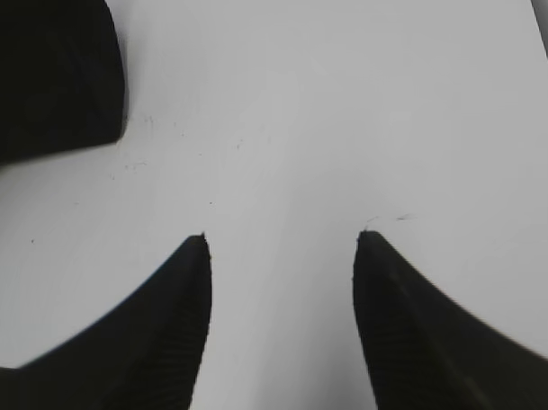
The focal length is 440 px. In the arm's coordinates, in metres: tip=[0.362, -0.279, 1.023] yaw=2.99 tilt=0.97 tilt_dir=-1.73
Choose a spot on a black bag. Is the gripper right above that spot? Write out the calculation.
Black bag: pixel (60, 61)
Spot straight below the gripper: (277, 383)
Gap right in the picture ≈ -0.179 m
Gap up in the picture ≈ 0.234 m
Picture right, in the arm's axes = (cos(yaw), sin(yaw)) = (cos(2.99), sin(2.99)) = (-0.989, 0.151)
Picture up, in the arm's axes = (-sin(yaw), cos(yaw)) = (-0.151, -0.989)
Move = gap right * picture right + gap up * picture up = -0.179 * (-0.989, 0.151) + 0.234 * (-0.151, -0.989) = (0.142, -0.258) m
Goal = tip + move = (0.362, -0.279) + (0.142, -0.258) = (0.504, -0.537) m
Distance to move = sqrt(0.142^2 + (-0.258)^2) = 0.294 m
Lined up (within 0.02 m)? 0.294 >= 0.02, so no
